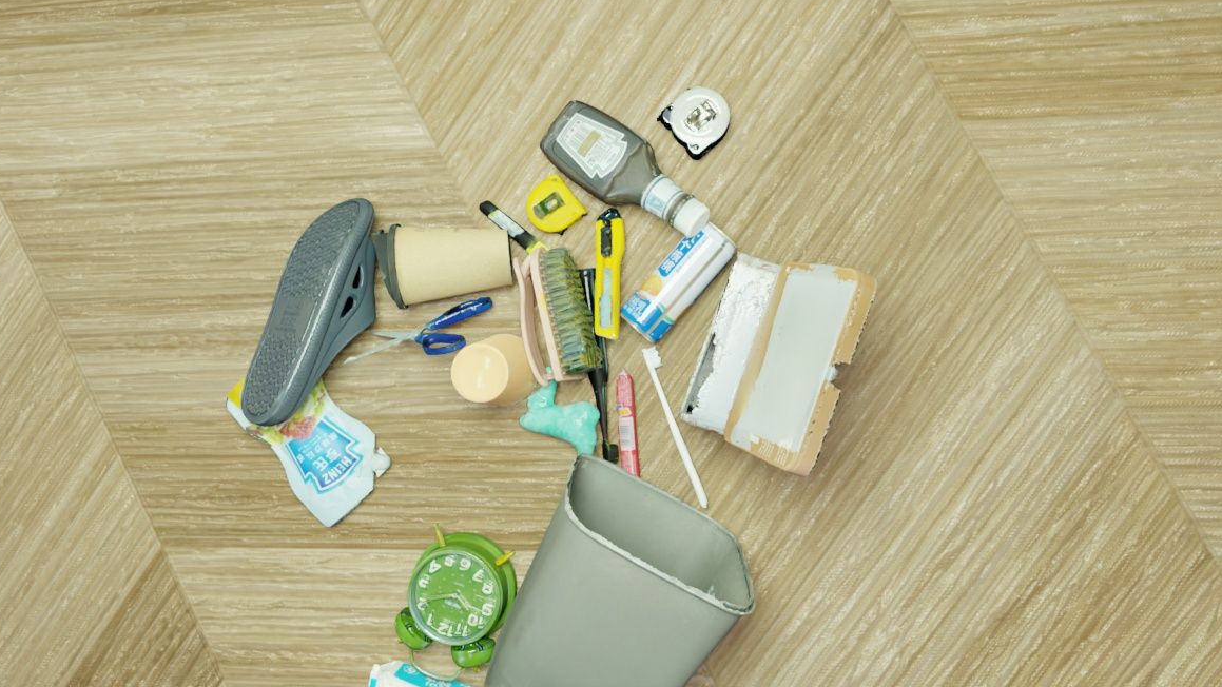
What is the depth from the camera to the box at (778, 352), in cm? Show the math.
Edge pixels: (827, 264), (759, 458)
Actual size parallel to the image plane ≈ 19.2 cm
Apparent size = √((827 - 759)² + (458 - 264)²) = 206 px
Focal length ≈ 970 px
Depth = focal length × actual size / apparent size = 970 × 19.2 / 206 = 90.4 cm
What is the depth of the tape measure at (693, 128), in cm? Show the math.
Edge pixels: (676, 139), (723, 97)
Actual size parallel to the image plane ≈ 6.7 cm
Apparent size = √((723 - 676)² + (139 - 97)²) = 63 px
Depth = focal length × actual size / apparent size = 970 × 6.7 / 63 = 103.2 cm
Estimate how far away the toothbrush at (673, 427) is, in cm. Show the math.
Edge pixels: (648, 347), (706, 508)
Actual size parallel to the image plane ≈ 18.3 cm
Apparent size = √((706 - 648)² + (508 - 347)²) = 171 px
Depth = focal length × actual size / apparent size = 970 × 18.3 / 171 = 103.8 cm
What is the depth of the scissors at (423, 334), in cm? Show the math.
Edge pixels: (347, 358), (482, 312)
Actual size parallel to the image plane ≈ 15.2 cm
Apparent size = √((482 - 347)² + (358 - 312)²) = 143 px
Depth = focal length × actual size / apparent size = 970 × 15.2 / 143 = 103.1 cm
